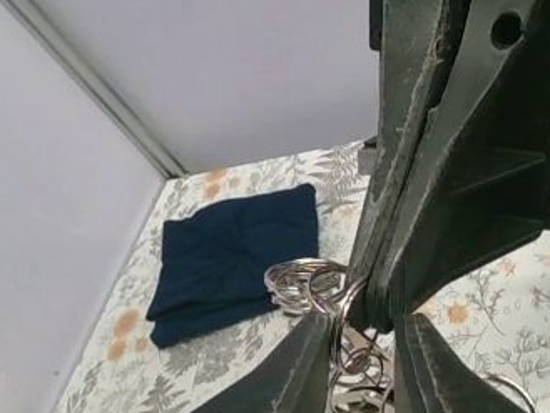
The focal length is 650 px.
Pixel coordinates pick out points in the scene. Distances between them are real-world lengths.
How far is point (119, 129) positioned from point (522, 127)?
892mm

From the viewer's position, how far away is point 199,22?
859mm

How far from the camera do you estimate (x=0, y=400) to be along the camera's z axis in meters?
0.801

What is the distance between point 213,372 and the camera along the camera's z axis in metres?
0.720

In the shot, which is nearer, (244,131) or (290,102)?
(290,102)

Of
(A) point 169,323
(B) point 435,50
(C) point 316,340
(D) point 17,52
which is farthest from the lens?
(D) point 17,52

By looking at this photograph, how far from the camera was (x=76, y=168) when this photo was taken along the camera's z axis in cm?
94.5

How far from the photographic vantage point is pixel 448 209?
0.162 metres

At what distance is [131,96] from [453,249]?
879 millimetres

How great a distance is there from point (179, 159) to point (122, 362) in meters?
0.373

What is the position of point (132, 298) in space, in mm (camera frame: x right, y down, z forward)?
(-185, 123, 892)

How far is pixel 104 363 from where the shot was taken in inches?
32.75

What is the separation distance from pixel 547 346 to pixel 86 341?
60.7cm

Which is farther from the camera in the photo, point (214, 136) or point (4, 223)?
point (214, 136)

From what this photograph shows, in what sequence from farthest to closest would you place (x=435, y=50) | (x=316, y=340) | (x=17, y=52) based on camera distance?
(x=17, y=52)
(x=435, y=50)
(x=316, y=340)

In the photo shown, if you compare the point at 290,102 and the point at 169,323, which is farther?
the point at 290,102

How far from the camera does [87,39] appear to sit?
93.5 cm

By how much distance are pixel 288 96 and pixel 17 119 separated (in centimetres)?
34.4

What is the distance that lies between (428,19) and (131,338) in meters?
0.734

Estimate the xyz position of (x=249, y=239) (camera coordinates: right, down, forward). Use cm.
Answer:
(-2.8, 4.0, 78.0)

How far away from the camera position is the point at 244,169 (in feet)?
3.129

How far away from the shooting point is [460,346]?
1.878ft

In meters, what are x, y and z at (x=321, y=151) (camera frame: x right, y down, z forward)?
(0.065, -0.074, 0.885)
